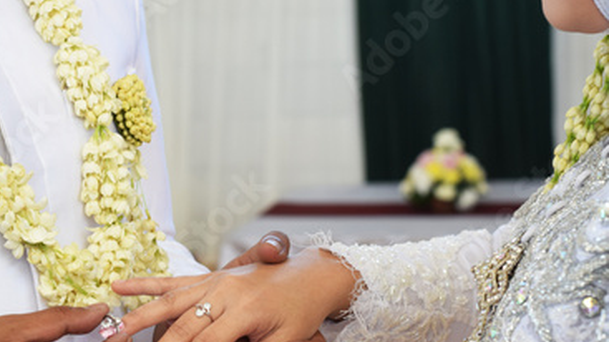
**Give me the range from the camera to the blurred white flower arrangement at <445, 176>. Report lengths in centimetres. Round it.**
about 441 cm

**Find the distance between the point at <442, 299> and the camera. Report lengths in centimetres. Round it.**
about 156 cm

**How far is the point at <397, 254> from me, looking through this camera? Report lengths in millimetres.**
about 1598 mm

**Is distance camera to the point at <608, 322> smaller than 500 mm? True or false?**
false

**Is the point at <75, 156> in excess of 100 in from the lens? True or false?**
false

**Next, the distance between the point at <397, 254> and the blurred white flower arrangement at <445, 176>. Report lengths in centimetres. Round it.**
about 287 cm

